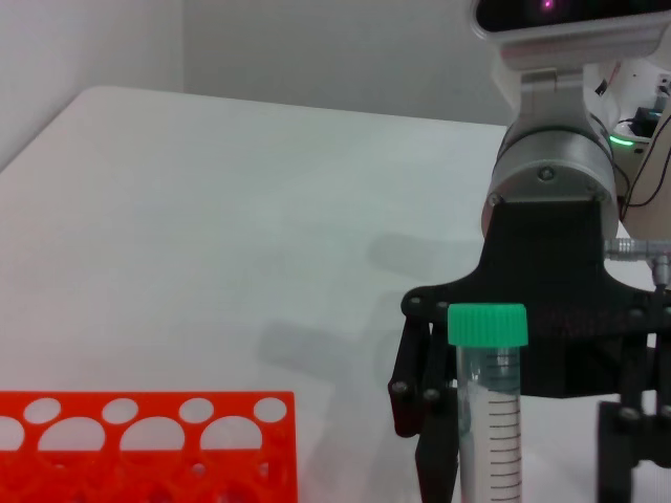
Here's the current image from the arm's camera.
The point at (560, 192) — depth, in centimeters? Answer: The point at (560, 192) is at a depth of 26.7 centimeters.
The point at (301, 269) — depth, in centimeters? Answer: The point at (301, 269) is at a depth of 49.4 centimeters.
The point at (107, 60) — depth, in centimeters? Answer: The point at (107, 60) is at a depth of 73.2 centimeters.
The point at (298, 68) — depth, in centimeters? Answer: The point at (298, 68) is at a depth of 91.0 centimeters.
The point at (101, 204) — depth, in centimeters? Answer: The point at (101, 204) is at a depth of 53.5 centimeters.
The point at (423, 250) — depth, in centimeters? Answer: The point at (423, 250) is at a depth of 53.0 centimeters.
